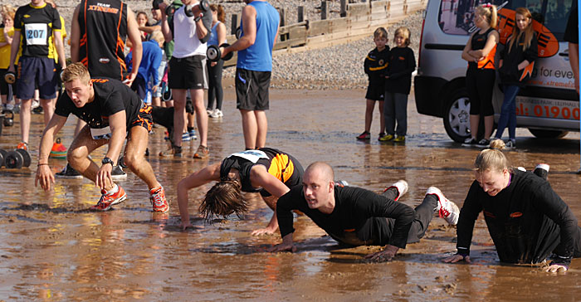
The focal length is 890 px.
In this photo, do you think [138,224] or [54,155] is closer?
[138,224]

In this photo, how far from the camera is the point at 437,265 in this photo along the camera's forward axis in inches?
225

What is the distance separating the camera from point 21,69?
1087cm

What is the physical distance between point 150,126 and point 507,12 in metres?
5.72

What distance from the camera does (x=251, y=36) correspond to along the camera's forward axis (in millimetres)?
9984

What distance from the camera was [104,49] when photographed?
905 cm

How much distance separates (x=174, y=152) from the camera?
10859 millimetres

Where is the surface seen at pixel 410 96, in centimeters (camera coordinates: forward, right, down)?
(2031, 274, -124)

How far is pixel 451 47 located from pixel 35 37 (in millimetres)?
5429

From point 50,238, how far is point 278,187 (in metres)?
1.72

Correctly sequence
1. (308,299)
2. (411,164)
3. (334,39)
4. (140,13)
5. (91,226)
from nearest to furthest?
(308,299) → (91,226) → (411,164) → (140,13) → (334,39)

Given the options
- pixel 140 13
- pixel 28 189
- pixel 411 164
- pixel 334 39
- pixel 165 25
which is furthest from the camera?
pixel 334 39

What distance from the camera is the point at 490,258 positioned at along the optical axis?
5910 millimetres

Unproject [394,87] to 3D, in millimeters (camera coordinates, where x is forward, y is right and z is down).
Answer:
(12406, 1455, -887)

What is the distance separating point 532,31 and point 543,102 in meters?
0.90

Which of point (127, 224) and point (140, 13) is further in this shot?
point (140, 13)

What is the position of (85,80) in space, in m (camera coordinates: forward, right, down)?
(6.96, -1.60, -0.55)

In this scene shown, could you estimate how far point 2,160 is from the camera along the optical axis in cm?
971

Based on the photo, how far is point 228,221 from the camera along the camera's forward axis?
23.8 ft

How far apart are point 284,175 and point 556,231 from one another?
207 centimetres

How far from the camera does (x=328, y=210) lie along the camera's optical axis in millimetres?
5895

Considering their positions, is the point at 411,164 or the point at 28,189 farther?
the point at 411,164

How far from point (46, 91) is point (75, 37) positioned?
1810 millimetres
